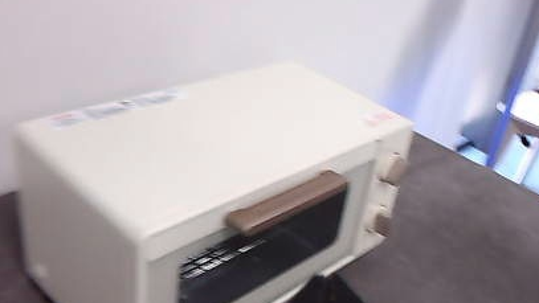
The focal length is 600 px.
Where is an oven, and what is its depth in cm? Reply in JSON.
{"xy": [211, 205], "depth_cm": 49.1}
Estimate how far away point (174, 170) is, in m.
0.52
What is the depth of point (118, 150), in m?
0.54
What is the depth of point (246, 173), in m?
0.54
